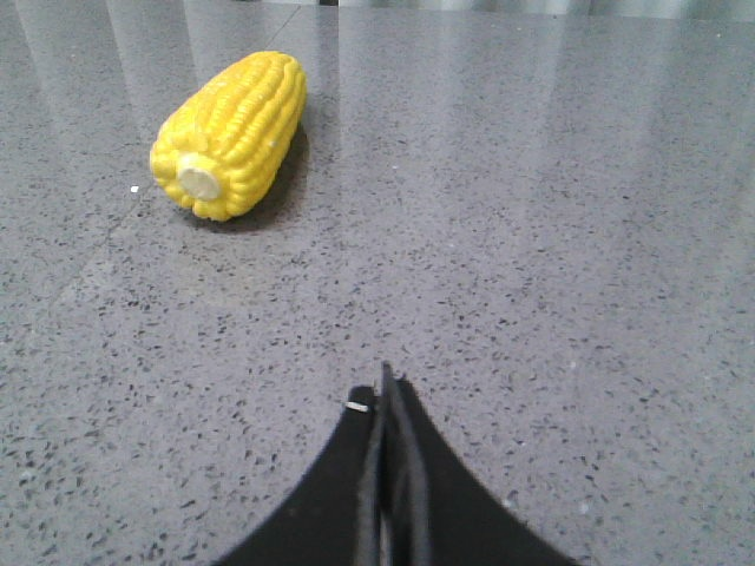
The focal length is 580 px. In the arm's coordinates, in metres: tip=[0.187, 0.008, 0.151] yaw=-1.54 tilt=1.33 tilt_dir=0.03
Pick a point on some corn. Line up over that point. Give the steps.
Corn: at (230, 136)
Where the gripper would land: (391, 553)
Offset right in the picture ≈ -0.062 m
Offset up in the picture ≈ 0.150 m
Picture right, in the arm's axes = (cos(yaw), sin(yaw)) = (cos(-1.54), sin(-1.54)) = (0.031, -1.000)
Picture up, in the arm's axes = (-sin(yaw), cos(yaw)) = (1.000, 0.031)
Move = offset right × picture right + offset up × picture up = -0.062 × (0.031, -1.000) + 0.150 × (1.000, 0.031) = (0.148, 0.067) m
Goal = tip + move = (0.187, 0.008) + (0.148, 0.067) = (0.335, 0.075) m
Length of the move = √(0.148² + 0.067²) = 0.162 m
Lined up before moving (within 0.02 m)? 0.162 ≥ 0.02, so no
